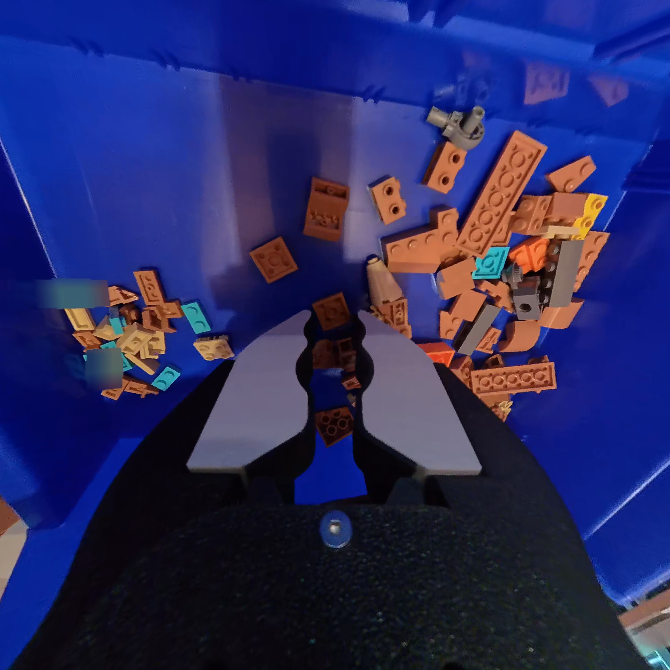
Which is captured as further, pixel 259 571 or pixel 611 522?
pixel 611 522

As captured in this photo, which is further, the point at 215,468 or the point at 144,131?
the point at 144,131

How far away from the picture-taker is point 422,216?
129 mm

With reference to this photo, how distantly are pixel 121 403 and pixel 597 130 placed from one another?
0.264 m

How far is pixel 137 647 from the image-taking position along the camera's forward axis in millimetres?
38

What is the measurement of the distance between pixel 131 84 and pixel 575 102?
0.486 ft

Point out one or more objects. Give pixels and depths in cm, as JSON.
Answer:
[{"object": "blue bin", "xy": [145, 145], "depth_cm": 10.5}]

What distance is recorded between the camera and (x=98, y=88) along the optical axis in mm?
95

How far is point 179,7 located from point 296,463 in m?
0.112

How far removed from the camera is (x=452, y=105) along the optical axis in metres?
0.103

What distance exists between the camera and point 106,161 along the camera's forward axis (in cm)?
10.5

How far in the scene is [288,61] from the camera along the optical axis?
8.4cm

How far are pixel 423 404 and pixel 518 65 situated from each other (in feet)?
0.305

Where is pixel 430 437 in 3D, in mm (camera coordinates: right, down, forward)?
(24, 26, 71)

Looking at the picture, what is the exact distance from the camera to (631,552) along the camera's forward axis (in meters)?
0.135

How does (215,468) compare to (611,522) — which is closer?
(215,468)

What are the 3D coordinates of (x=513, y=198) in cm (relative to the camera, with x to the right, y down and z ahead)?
(7.8, -6.0, 12.3)

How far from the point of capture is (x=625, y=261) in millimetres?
135
